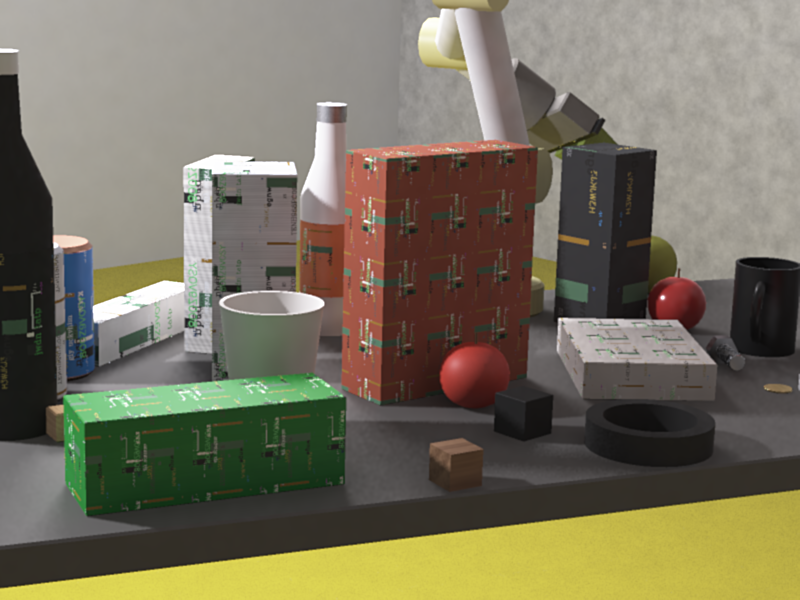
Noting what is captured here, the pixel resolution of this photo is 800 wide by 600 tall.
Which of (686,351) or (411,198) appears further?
(686,351)

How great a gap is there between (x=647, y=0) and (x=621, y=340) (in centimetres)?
344.4

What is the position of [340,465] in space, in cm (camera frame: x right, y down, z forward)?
(-4.4, 12.1, 112.5)

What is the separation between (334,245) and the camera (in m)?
1.531

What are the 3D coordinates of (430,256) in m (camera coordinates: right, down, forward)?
(0.026, -0.038, 1.324)

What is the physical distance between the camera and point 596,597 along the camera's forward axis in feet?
8.125

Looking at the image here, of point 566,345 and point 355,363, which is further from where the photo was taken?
point 566,345

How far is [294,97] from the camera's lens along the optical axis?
5.215 m

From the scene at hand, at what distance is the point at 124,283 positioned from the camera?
15.116ft

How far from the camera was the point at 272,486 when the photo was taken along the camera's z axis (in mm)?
1106

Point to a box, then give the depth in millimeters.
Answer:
(434, 261), 1328 millimeters

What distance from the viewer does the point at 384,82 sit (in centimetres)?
548.8

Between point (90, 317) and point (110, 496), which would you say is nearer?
point (110, 496)

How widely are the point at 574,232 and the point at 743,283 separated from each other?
0.609 ft

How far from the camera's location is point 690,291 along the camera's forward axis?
1.587 m

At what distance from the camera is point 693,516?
2843 mm

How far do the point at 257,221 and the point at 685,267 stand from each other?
3.524 m

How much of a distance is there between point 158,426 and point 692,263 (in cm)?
380.3
